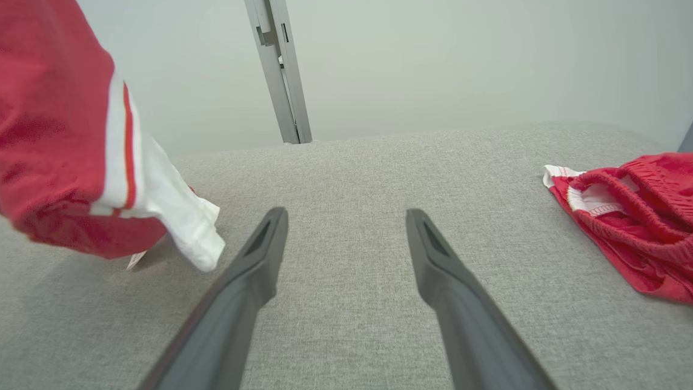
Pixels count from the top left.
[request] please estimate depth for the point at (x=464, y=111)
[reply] Approx. 27.0 in.
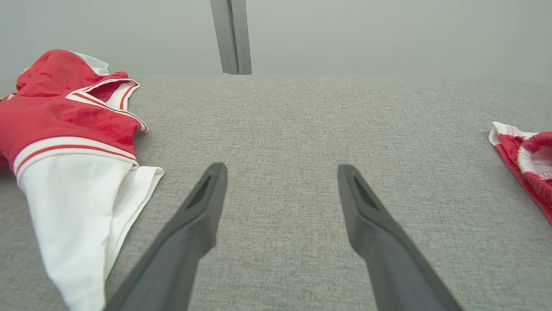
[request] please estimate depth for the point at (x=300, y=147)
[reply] Approx. 9.8 in.
